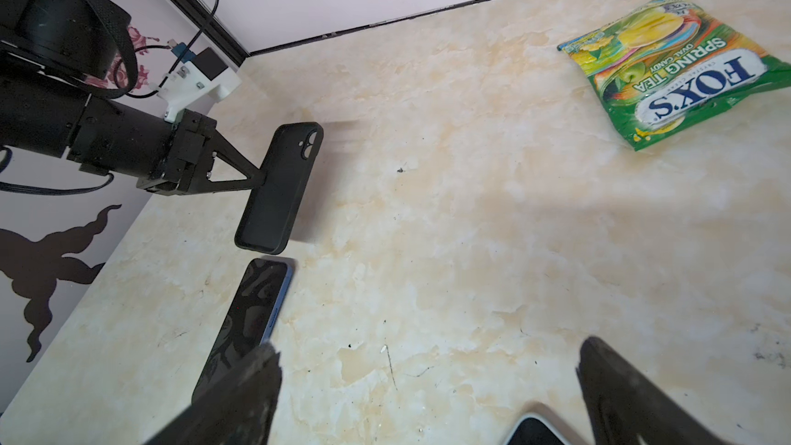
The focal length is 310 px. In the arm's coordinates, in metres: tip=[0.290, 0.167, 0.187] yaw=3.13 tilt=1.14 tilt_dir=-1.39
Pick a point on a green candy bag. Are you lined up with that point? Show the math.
Green candy bag: at (677, 71)
Going straight down, the gripper lands at: (517, 394)
Gap right in the image ≈ 0.184 m
Gap up in the image ≈ 0.216 m
Image right, in the arm's axes = (cos(yaw), sin(yaw)) = (cos(3.13), sin(3.13)) = (-1.000, 0.012)
Image up, in the arm's axes = (-sin(yaw), cos(yaw)) = (-0.012, -1.000)
Move = gap right * image right + gap up * image up = 0.184 * (-1.000, 0.012) + 0.216 * (-0.012, -1.000) = (-0.187, -0.214) m
Goal = tip + move = (0.290, 0.167) + (-0.187, -0.214) = (0.103, -0.047) m
Distance to move = sqrt((-0.187)^2 + (-0.214)^2) = 0.284 m
Lined up (within 0.02 m)? 0.284 >= 0.02, so no
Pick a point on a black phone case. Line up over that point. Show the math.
Black phone case: at (279, 185)
Going straight down, the gripper lands at: (517, 394)
Gap right in the image ≈ -0.230 m
Gap up in the image ≈ 0.195 m
Image right, in the arm's axes = (cos(yaw), sin(yaw)) = (cos(3.13), sin(3.13)) = (-1.000, 0.012)
Image up, in the arm's axes = (-sin(yaw), cos(yaw)) = (-0.012, -1.000)
Move = gap right * image right + gap up * image up = -0.230 * (-1.000, 0.012) + 0.195 * (-0.012, -1.000) = (0.228, -0.198) m
Goal = tip + move = (0.290, 0.167) + (0.228, -0.198) = (0.518, -0.031) m
Distance to move = sqrt(0.228^2 + (-0.198)^2) = 0.302 m
Lined up already (within 0.02 m)? 0.302 >= 0.02, so no
